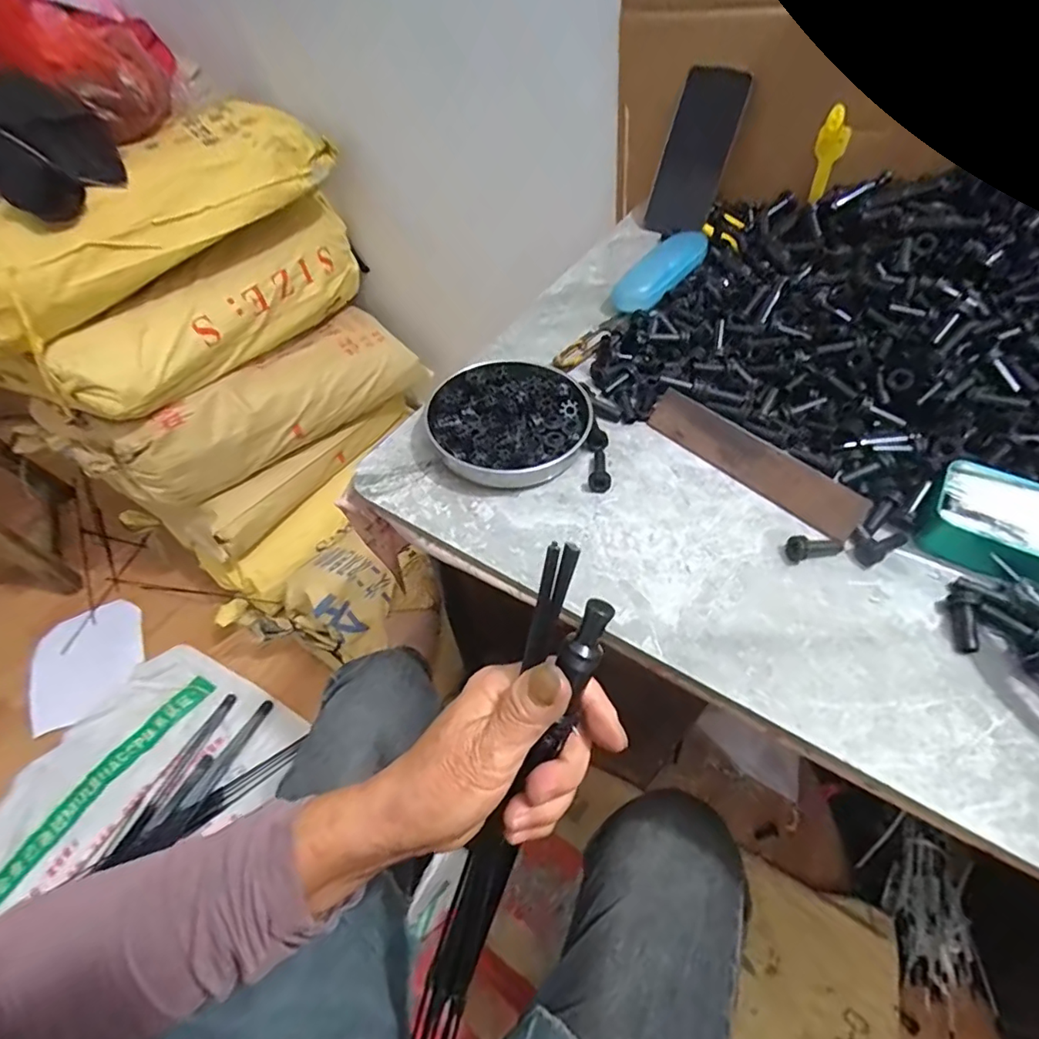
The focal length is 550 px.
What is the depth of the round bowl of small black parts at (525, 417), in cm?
46.9
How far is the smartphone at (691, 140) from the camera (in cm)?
65.0
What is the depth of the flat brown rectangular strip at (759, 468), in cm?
43.5
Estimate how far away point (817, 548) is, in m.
0.383
